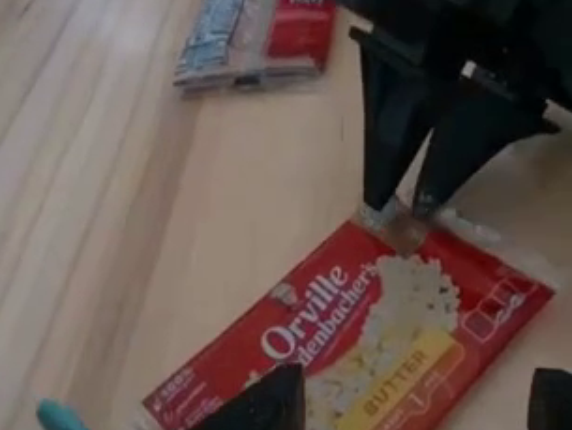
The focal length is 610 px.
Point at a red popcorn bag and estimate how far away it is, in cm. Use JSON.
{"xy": [259, 42], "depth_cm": 40.7}
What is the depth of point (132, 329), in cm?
30.6
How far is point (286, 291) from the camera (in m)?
0.29
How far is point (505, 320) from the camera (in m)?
0.26
